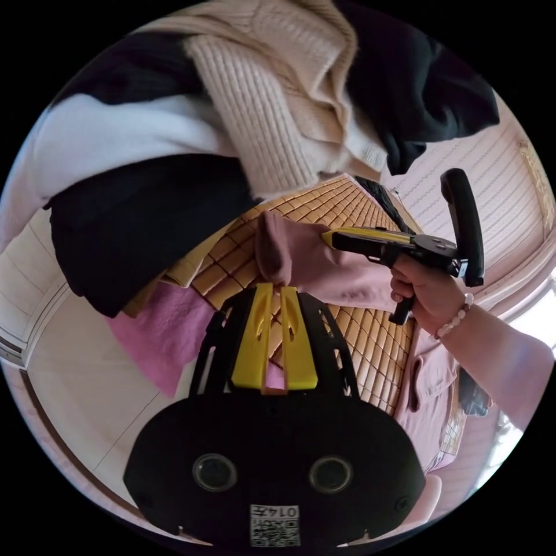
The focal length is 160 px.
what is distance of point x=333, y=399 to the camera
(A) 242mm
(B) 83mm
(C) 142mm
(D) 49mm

(D) 49mm

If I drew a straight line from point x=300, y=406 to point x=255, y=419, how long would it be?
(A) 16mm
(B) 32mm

(A) 16mm

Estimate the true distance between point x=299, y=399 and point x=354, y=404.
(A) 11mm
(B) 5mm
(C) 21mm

(C) 21mm

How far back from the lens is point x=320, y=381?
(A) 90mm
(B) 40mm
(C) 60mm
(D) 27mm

(C) 60mm

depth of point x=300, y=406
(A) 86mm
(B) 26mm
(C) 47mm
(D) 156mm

(C) 47mm

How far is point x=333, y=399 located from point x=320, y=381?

12mm

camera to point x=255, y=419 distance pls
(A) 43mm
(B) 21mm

(A) 43mm

